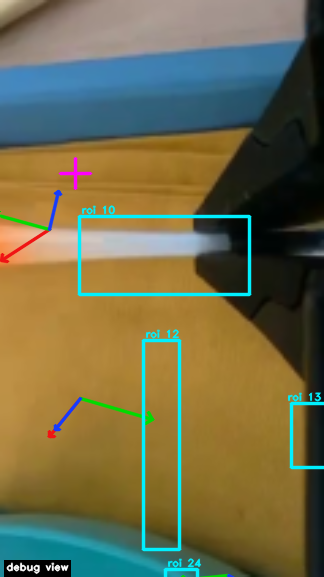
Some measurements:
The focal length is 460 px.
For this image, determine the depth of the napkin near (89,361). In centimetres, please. 13.4
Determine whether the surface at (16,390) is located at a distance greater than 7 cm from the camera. yes
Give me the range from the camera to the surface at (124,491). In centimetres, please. 13.4
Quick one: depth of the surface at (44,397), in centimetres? 14.0
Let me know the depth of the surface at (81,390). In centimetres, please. 13.6
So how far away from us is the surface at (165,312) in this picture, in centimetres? 12.5
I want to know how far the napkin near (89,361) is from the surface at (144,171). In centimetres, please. 5.7
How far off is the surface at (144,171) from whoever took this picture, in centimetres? 12.1
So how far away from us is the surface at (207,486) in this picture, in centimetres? 12.7
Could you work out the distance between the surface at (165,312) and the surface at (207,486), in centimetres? 5.0
